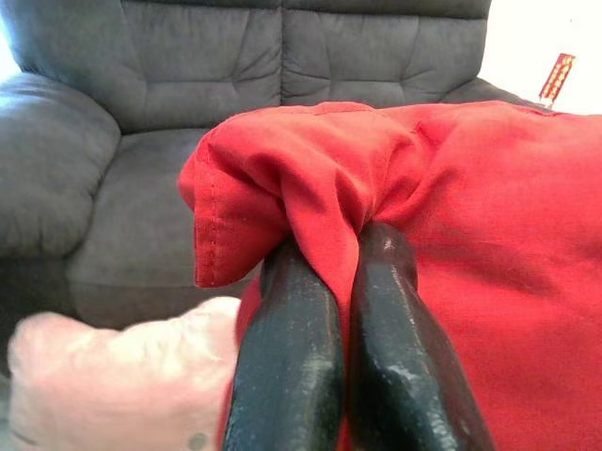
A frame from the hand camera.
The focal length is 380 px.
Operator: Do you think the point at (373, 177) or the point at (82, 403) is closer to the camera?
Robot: the point at (373, 177)
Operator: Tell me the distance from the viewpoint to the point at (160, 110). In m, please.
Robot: 0.965m
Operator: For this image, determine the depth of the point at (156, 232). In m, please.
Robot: 0.665m
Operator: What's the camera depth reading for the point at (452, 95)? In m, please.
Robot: 1.171m
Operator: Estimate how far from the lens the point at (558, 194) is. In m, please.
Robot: 0.101m
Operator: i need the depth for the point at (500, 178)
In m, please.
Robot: 0.105m
